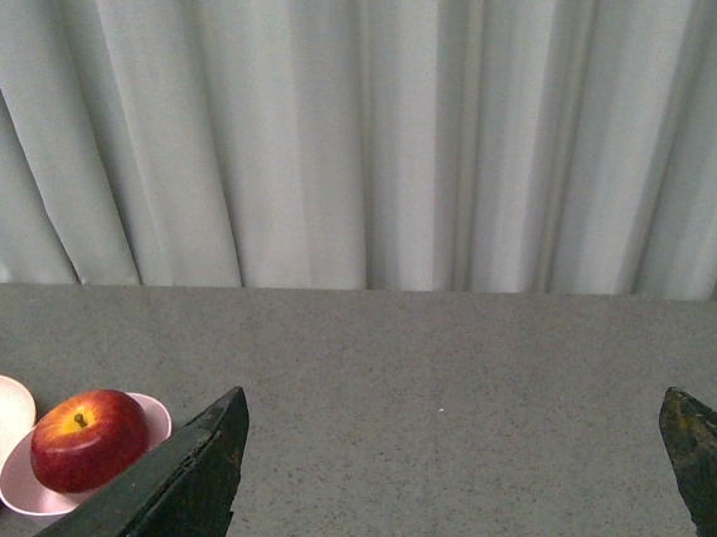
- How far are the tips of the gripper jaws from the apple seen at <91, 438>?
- 37.8 cm.
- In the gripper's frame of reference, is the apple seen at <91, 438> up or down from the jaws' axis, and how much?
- Down: 21.6 cm.
